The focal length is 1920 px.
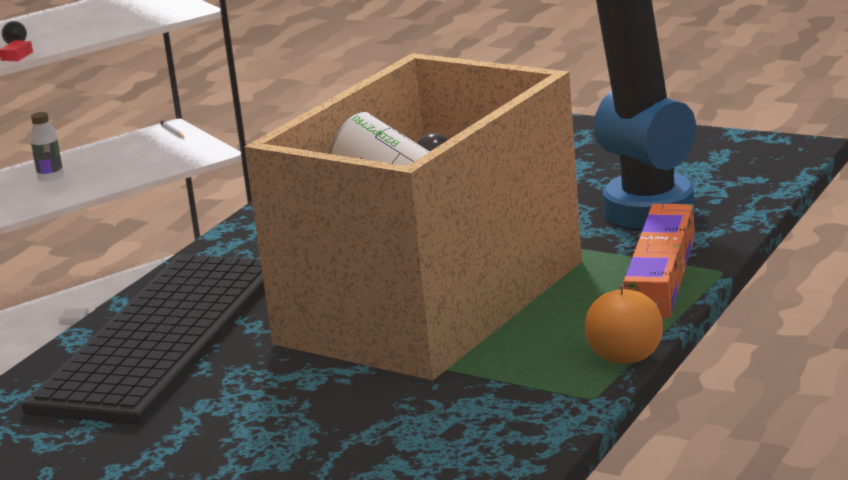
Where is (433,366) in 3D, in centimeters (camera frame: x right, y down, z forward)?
(0.9, 12.4, 188.0)

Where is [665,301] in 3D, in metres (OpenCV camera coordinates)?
(0.246, 0.063, 1.951)

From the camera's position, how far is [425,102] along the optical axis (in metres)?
2.12

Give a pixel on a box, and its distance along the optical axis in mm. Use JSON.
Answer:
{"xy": [662, 254], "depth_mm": 2003}

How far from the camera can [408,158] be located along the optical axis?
1.91 meters

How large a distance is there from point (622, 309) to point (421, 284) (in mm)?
194

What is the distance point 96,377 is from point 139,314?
0.476 ft

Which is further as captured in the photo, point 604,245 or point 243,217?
point 243,217

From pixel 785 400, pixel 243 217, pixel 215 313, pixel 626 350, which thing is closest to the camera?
pixel 626 350

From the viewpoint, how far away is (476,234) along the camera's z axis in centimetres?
191.1

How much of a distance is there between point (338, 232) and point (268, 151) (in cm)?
10.6

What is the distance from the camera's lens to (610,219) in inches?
86.21

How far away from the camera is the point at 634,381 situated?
1.84 m

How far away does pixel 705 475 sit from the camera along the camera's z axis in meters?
2.86

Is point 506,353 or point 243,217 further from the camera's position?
point 243,217

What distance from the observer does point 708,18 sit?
4887 mm

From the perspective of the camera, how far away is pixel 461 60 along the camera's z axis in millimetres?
2086

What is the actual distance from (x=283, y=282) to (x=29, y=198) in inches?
60.76
